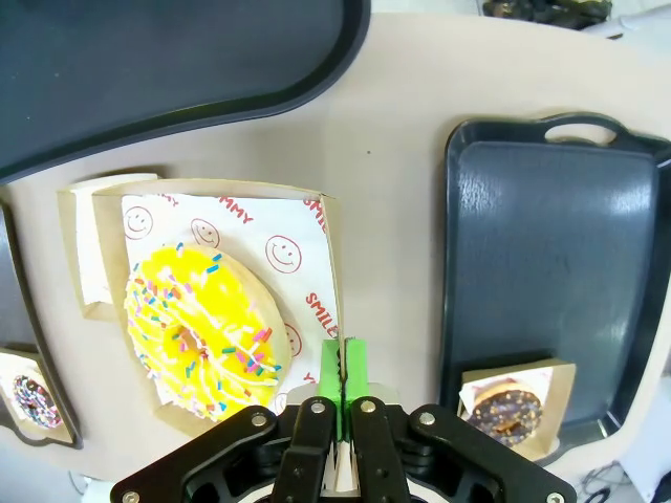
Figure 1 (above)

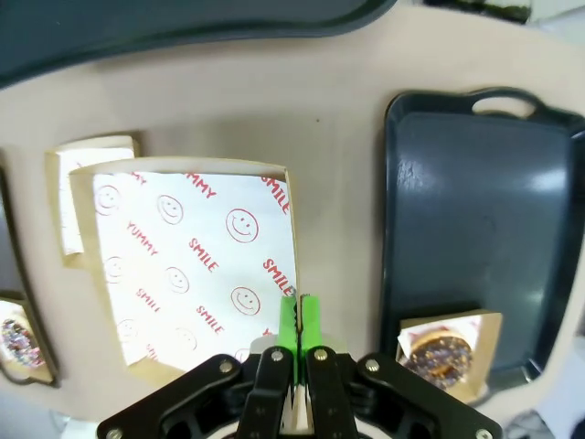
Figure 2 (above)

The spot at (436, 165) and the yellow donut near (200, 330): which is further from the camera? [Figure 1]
The farther one is the spot at (436, 165).
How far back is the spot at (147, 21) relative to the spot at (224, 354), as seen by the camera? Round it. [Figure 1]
12 centimetres more distance.
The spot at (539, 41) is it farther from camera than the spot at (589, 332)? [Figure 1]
no
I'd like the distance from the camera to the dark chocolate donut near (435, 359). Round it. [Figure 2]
It's 35 centimetres away.
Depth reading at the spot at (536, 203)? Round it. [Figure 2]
The depth is 33 centimetres.
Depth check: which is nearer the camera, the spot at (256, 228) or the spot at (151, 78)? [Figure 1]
The spot at (256, 228) is closer.
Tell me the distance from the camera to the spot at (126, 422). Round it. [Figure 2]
Roughly 7 centimetres from the viewpoint.
